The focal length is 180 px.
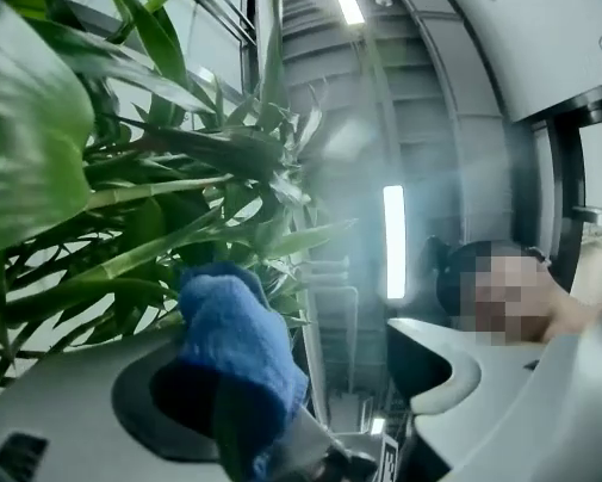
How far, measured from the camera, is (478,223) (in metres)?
1.394

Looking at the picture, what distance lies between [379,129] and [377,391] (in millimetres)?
4448

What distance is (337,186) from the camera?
218.0 centimetres

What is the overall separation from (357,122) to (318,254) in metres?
1.805

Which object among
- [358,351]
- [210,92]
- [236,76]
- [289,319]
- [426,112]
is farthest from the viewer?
[358,351]

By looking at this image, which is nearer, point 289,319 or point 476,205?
point 289,319

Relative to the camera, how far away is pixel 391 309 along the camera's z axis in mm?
2335

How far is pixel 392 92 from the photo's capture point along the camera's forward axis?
1.663 metres

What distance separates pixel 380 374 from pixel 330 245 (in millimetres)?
2547

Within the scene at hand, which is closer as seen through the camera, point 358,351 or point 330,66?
point 330,66

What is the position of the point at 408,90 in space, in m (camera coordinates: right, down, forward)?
(1.302, -1.858, 1.587)

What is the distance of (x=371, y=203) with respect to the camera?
2.098 metres

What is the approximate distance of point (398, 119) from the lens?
1735 mm

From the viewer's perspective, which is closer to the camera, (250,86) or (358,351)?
(250,86)

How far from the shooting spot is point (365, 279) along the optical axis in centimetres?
235.8

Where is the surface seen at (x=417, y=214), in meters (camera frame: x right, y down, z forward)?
(1.427, -0.323, 1.942)

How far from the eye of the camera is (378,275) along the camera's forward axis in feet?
7.491

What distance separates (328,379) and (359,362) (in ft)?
2.675

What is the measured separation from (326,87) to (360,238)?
6.666 ft

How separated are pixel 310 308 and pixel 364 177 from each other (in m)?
1.862

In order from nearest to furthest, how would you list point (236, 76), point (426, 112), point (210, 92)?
point (210, 92), point (236, 76), point (426, 112)

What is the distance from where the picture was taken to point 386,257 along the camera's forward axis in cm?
187.7

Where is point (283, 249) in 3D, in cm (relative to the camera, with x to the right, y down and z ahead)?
(-2.6, 1.3, 26.0)
